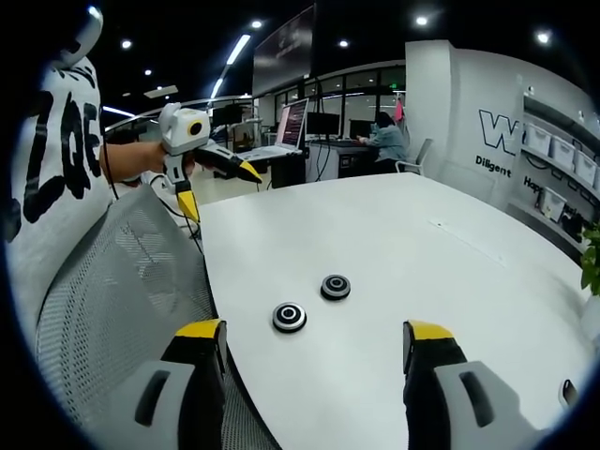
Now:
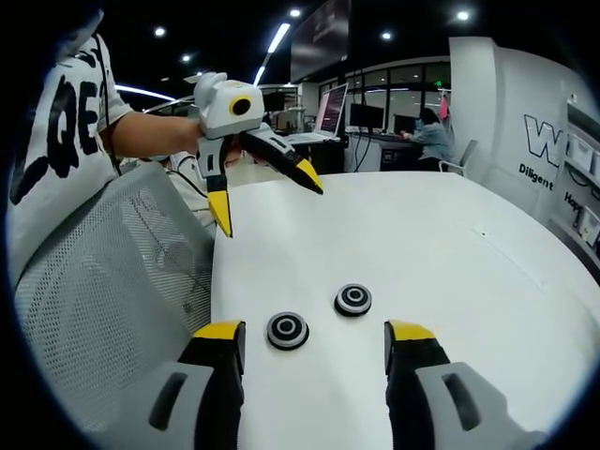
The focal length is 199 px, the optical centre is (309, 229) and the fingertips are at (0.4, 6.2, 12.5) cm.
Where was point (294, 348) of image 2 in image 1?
[296, 330]
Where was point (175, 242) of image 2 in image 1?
[165, 259]
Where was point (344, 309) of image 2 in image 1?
[329, 294]
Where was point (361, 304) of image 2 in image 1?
[342, 289]
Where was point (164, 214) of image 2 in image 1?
[158, 233]
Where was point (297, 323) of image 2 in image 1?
[297, 310]
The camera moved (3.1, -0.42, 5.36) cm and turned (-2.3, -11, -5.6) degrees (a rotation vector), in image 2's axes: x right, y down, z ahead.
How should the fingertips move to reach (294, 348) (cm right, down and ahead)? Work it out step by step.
Same point in image 1: (296, 330)
Lens distortion: noticeable, but triangulation still works here
With the camera's turn undone = (296, 330) rotated by (2.3, 11, 5.6) degrees = (325, 320)
Shift in x = 325 - 294 = 31 px
Pixels from centre = 325 - 309 = 16 px
Depth = (focal length × move right - pixels from centre × move ahead) / shift = (199 × 3.1 - 16 × 5.36) / 31 = (616.9 - 85.76) / 31 = 531.14 / 31 = 17.1 cm
Right of the camera ≈ -1.5 cm
Down from the camera ≈ 11.8 cm
From the fingertips = (right, down, depth) - fingertips = (-1.5, 11.8, 17.1) - (0.4, 6.2, 12.5) = (-1.9, 5.6, 4.6) cm
Between the fingers? no
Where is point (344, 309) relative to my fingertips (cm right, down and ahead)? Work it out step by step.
Same point in image 1: (329, 294)
Lens distortion: too large to triangulate
Depth by eye ≈ 20.8 cm
Right of the camera ≈ 4.0 cm
Down from the camera ≈ 9.0 cm
From the fingertips = (right, down, depth) - fingertips = (4.0, 9.0, 20.8) - (0.4, 6.2, 12.5) = (3.6, 2.8, 8.3) cm
Between the fingers? no
